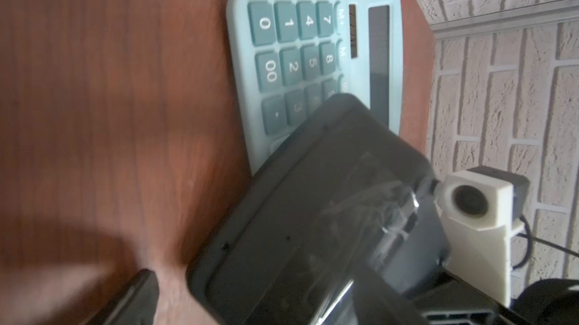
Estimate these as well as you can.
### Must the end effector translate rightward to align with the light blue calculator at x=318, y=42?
Yes.

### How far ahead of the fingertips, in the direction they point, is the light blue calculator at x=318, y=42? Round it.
10 centimeters.

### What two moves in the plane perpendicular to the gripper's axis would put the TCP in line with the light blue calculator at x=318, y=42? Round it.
Right: 4 centimeters / up: 7 centimeters.

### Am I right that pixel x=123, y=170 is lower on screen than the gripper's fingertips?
No.

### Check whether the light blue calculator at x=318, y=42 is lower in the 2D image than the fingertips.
No.

